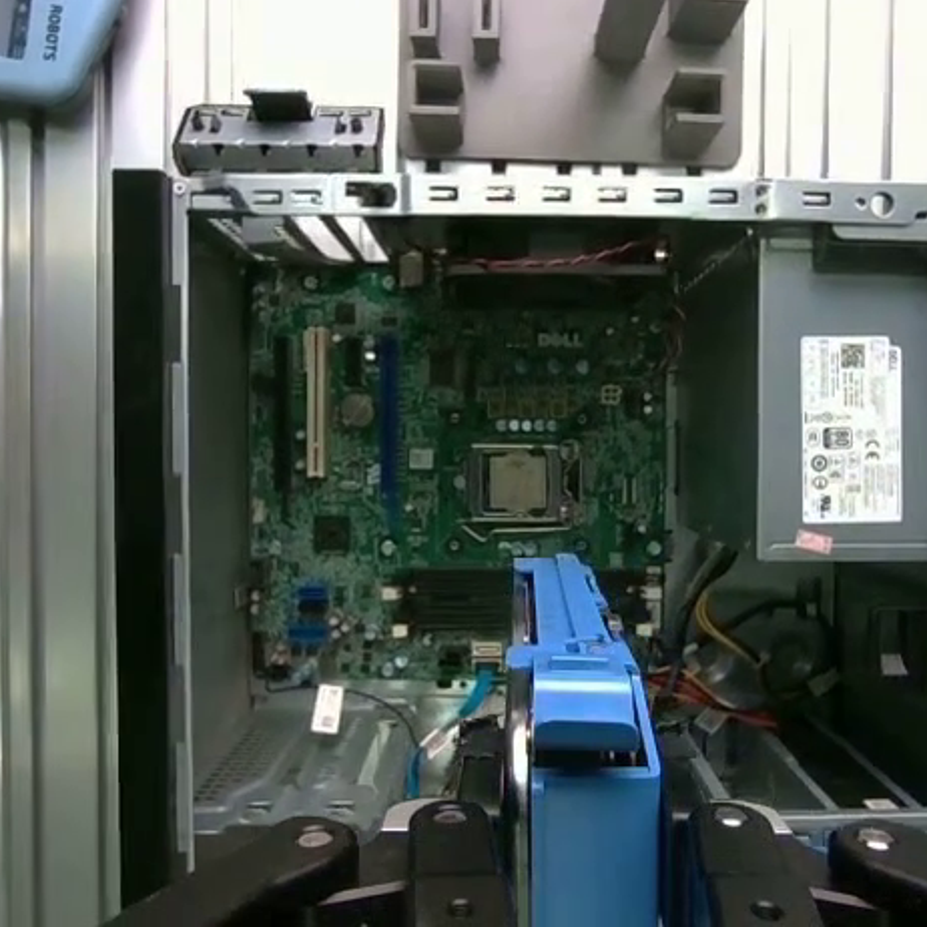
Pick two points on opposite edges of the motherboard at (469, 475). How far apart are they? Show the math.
Physical span ≈ 24.8 cm
Edge pixels: (250, 468), (667, 483)
Apparent span = √((667 − 250)² + (483 − 468)²) = 417 px
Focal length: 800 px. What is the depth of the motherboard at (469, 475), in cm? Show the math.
Depth = focal length × physical span ÷ apparent span = 800 × 24.8 ÷ 417 = 47.6 cm
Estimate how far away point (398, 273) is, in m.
0.468
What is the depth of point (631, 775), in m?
0.127
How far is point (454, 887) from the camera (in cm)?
9.2
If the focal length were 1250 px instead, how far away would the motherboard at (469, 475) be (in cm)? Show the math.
Depth = focal length × physical span ÷ apparent span = 1250 × 24.8 ÷ 417 = 74.3 cm
